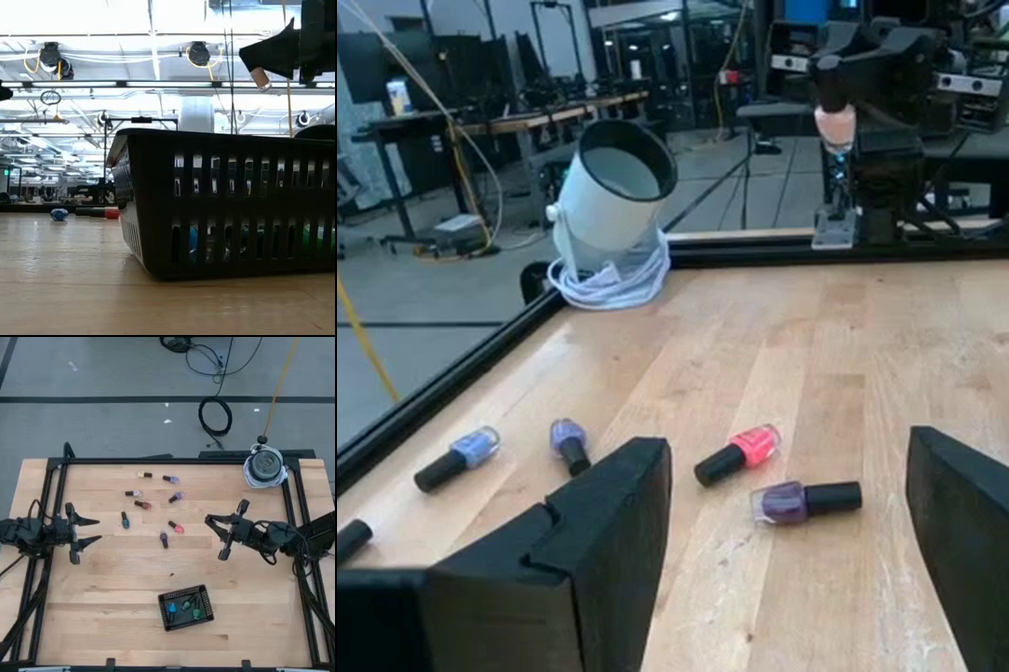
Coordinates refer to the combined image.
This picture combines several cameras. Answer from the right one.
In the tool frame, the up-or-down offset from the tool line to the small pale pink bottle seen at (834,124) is 55 millimeters up.
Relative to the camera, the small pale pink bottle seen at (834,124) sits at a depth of 410 millimeters.
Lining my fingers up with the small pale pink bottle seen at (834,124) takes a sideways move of 59 millimeters right.
